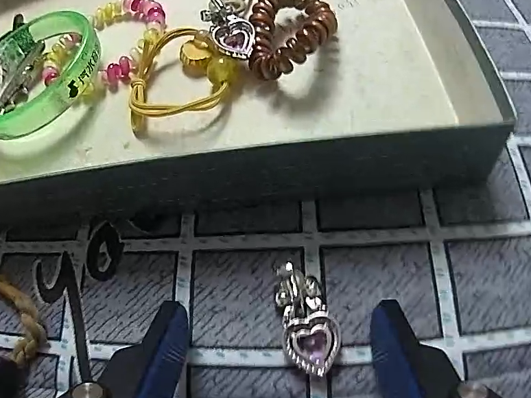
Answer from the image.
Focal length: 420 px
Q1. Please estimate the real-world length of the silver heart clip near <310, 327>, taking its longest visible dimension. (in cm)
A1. 3.5 centimeters

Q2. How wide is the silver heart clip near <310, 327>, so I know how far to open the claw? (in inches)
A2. 0.6 inches

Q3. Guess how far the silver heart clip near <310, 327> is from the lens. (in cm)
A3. 12.5 centimeters

